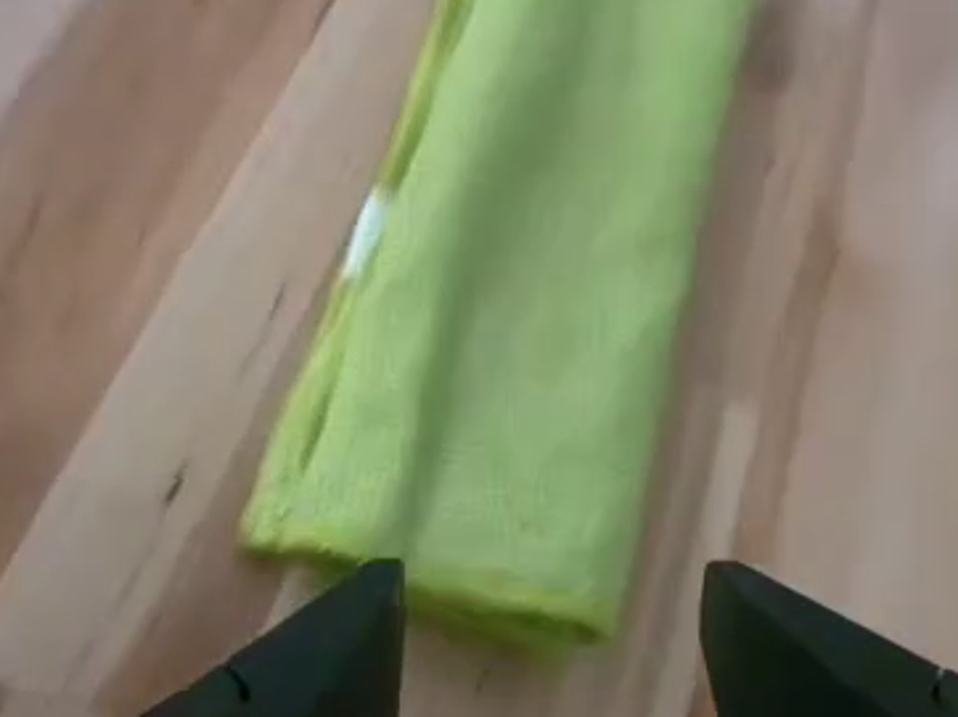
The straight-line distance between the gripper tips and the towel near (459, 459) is 6.1 centimeters.
